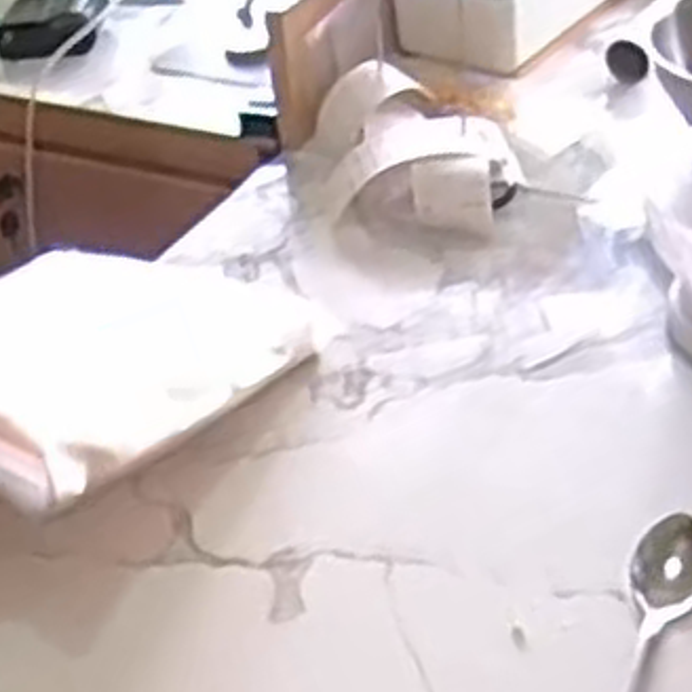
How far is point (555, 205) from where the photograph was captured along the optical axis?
101.2 cm

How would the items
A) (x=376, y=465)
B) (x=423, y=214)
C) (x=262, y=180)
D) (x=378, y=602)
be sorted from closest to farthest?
1. (x=378, y=602)
2. (x=376, y=465)
3. (x=423, y=214)
4. (x=262, y=180)

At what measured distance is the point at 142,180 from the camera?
127.3cm

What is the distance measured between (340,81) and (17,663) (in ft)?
1.796

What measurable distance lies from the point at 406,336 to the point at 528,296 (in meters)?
0.093

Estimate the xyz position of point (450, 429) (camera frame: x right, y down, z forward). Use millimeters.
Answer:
(62, 49, 835)

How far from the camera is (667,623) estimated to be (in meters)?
0.695

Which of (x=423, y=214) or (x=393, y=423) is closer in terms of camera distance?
(x=393, y=423)

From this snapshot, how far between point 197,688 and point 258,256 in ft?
1.268

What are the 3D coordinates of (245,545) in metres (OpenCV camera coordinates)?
(-0.055, 0.109, 0.776)

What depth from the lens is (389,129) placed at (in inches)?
41.68

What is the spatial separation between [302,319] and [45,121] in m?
0.449

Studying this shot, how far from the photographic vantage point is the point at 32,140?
125.7cm

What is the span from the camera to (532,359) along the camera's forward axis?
88.2cm

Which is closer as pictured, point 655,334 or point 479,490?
point 479,490

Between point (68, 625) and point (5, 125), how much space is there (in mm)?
640

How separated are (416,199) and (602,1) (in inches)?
15.15

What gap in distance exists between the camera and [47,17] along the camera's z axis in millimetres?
1290

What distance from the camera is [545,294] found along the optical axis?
93.5 centimetres

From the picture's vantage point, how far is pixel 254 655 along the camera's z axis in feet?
2.328

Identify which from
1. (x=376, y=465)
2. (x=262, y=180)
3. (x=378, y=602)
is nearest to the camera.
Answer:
(x=378, y=602)

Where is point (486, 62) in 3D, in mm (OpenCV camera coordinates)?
(119, -240, 1171)

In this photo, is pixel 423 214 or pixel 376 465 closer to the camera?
pixel 376 465
